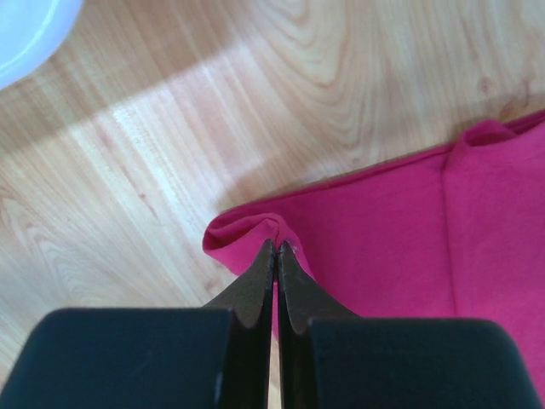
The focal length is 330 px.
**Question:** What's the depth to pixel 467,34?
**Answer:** roughly 158 millimeters

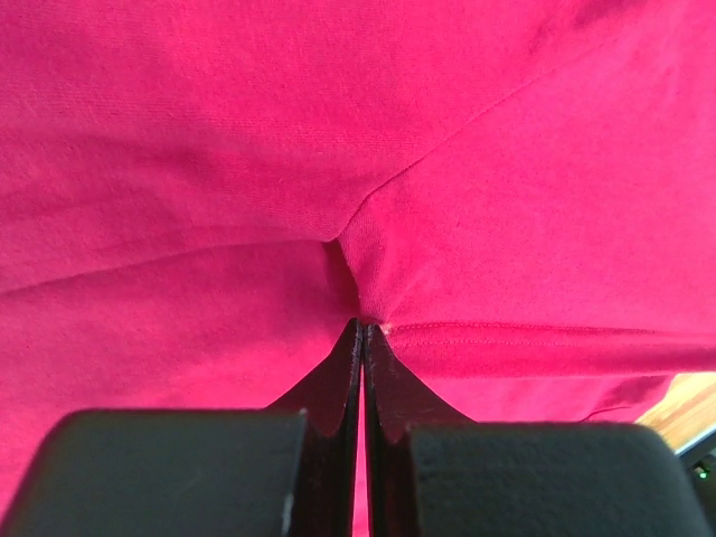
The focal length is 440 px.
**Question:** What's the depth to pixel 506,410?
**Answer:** roughly 231 millimeters

